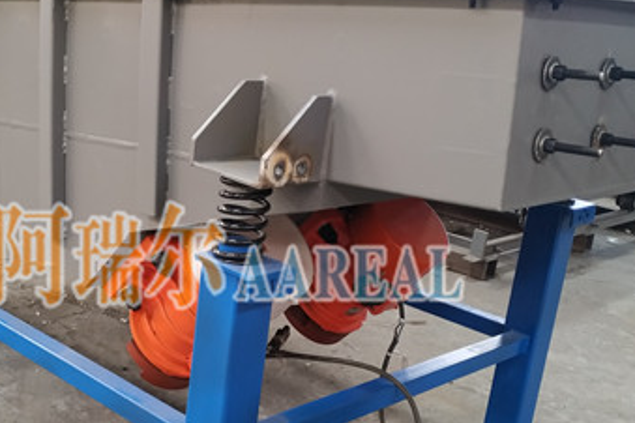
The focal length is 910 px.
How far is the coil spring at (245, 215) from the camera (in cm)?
172.4
